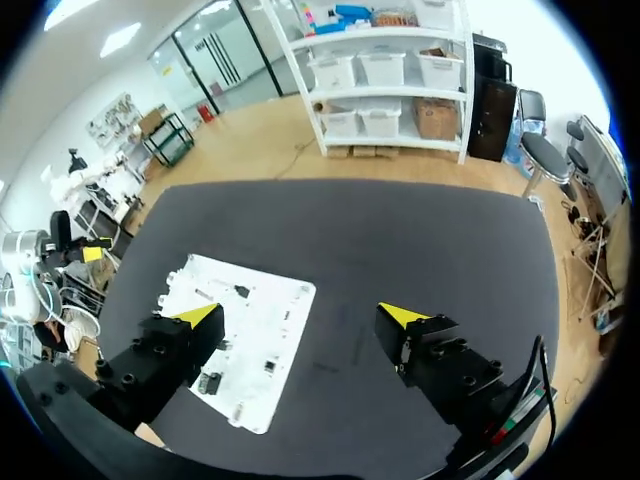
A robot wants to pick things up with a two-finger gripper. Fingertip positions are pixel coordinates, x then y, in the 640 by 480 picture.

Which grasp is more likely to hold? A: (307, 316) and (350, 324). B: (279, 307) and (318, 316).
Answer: B

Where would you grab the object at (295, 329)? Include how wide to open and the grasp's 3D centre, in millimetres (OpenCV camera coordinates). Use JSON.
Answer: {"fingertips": [[281, 314], [311, 323]], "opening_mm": 48, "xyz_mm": [-18, 120, 282]}

